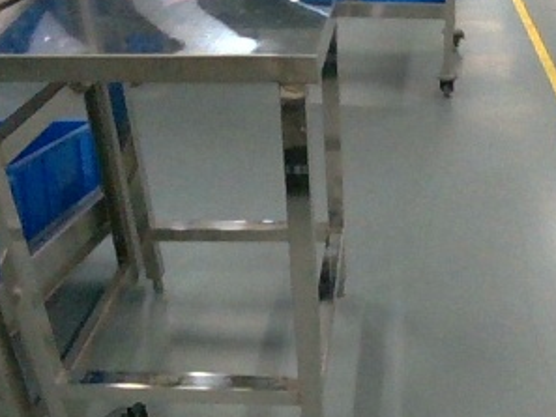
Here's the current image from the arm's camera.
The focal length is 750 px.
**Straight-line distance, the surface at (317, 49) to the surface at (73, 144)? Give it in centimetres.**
99.1 cm

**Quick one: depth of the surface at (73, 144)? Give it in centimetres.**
188.0 cm

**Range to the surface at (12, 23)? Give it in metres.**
1.237 m

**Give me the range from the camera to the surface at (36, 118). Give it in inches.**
51.4 in

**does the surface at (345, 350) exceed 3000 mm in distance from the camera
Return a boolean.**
False

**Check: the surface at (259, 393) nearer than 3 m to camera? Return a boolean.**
True

